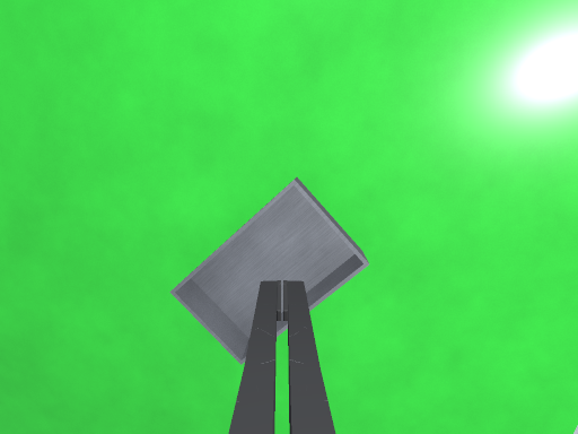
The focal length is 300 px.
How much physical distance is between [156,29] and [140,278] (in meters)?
0.18

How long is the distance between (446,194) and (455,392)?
157 mm

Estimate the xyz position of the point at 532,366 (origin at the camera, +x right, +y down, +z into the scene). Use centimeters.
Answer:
(18.4, 11.3, 22.4)

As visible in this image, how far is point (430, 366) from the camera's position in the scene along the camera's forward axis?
0.23m

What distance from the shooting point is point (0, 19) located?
8.18 inches

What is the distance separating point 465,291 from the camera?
0.22 metres

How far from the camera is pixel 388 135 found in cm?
20.1

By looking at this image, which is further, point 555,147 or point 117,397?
point 117,397

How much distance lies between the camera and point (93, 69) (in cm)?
20.9

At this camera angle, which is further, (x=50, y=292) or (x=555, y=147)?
(x=50, y=292)

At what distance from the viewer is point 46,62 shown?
0.21 m

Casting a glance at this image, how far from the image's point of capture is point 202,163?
0.21 metres

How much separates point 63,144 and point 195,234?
118mm

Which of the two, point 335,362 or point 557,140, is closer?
point 557,140

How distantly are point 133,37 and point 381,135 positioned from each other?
0.18 meters

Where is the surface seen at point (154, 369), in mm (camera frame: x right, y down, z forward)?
(-114, 129, 252)

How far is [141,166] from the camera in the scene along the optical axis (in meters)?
0.22
